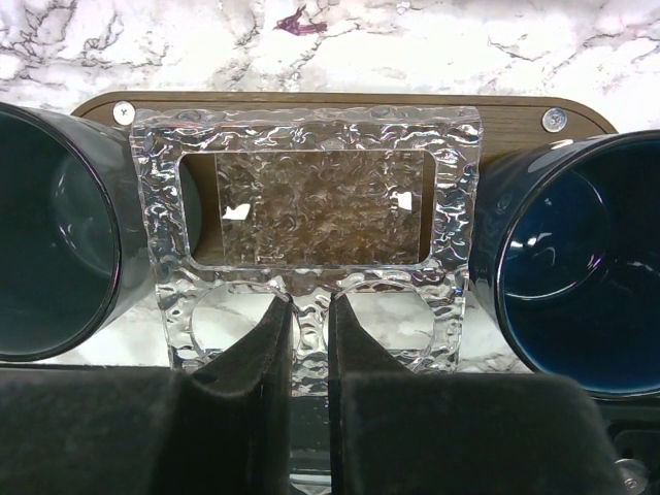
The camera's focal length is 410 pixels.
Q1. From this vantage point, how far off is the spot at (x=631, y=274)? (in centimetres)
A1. 17.8 centimetres

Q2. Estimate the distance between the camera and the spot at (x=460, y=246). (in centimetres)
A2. 12.4 centimetres

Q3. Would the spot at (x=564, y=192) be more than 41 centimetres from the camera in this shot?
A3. No

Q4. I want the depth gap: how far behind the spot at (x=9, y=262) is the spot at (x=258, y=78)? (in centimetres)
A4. 4.8 centimetres

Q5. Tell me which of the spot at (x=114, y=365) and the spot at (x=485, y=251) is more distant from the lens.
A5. The spot at (x=114, y=365)

